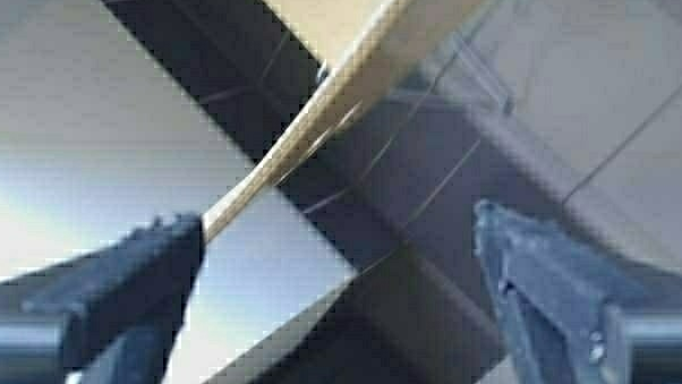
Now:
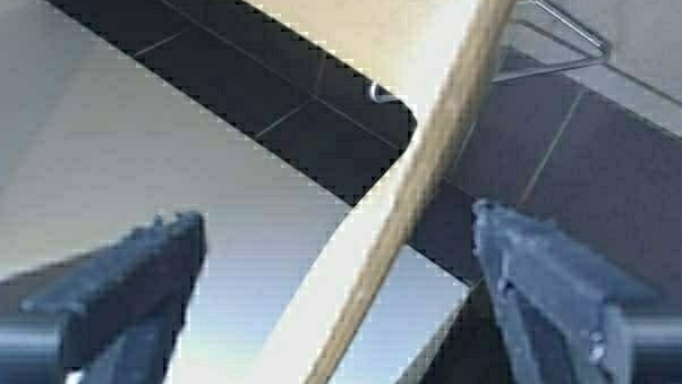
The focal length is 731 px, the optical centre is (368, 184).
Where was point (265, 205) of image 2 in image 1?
[192, 161]
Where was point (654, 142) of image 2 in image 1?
[532, 188]
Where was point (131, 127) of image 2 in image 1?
[88, 61]
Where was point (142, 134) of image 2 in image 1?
[96, 69]
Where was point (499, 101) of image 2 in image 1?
[416, 124]
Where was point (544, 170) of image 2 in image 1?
[438, 192]
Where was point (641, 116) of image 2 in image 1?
[527, 164]
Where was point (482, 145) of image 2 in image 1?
[392, 159]
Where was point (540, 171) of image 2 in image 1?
[435, 193]
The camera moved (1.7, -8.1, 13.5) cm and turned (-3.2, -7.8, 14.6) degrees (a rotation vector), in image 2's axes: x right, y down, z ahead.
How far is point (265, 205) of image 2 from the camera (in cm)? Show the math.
Match in image 1: (192, 161)
Lens distortion: small
Without the rotation = (192, 161) rotated by (3.2, 7.8, -14.6) degrees = (288, 153)
Shift in y = 153 - 205 = -52 px
Pixels from centre = 153 - 184 = -31 px
Depth = (focal length * move down - pixels from centre * move ahead) / shift = (731 * (-8.1) - (-31) * 13.5) / (-52) = (-5921.1 - (-418.5)) / (-52) = -5502.6 / (-52) = 105.8 cm
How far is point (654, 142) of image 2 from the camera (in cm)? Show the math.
Match in image 1: (532, 188)
Lens distortion: small
Without the rotation = (532, 188) rotated by (3.2, 7.8, -14.6) degrees = (630, 91)
Shift in y = 91 - 142 = -51 px
Pixels from centre = 91 - 184 = -93 px
Depth = (focal length * move down - pixels from centre * move ahead) / shift = (731 * (-8.1) - (-93) * 13.5) / (-51) = (-5921.1 - (-1255.5)) / (-51) = -4665.6 / (-51) = 91.5 cm
